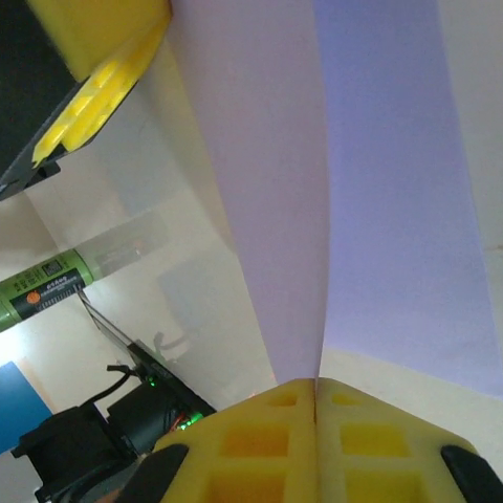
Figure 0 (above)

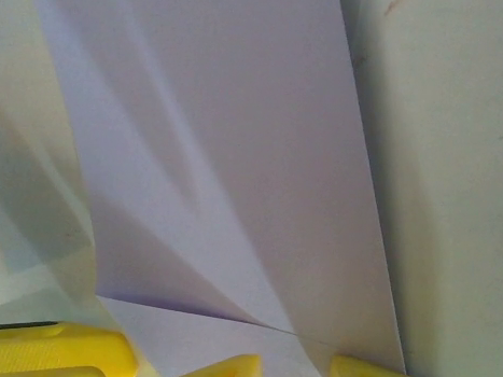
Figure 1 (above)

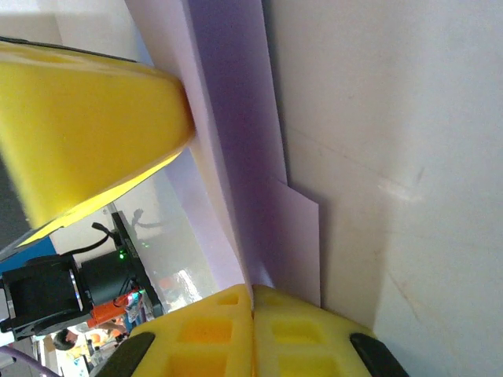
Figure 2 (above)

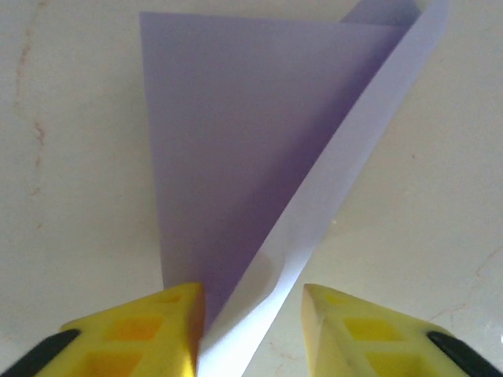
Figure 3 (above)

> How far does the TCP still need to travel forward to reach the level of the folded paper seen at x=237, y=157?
Along the tool axis, the folded paper seen at x=237, y=157 sits beyond the tool tip by 0.7 in.
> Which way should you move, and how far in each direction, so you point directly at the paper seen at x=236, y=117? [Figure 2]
Depth aside, aligning with the paper seen at x=236, y=117 needs a move of 0.2 in to the left and 2.1 in up.
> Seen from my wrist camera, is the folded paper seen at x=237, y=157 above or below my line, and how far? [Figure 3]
The up/down move of the end effector in its own frame that lines it up with the folded paper seen at x=237, y=157 is 1.5 in up.
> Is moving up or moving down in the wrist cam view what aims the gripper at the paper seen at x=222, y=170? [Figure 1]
In my own camera frame, to point at the paper seen at x=222, y=170 I have to go up.
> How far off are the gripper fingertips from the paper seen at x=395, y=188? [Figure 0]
The paper seen at x=395, y=188 sits 2.1 in from the gripper's fingertips.
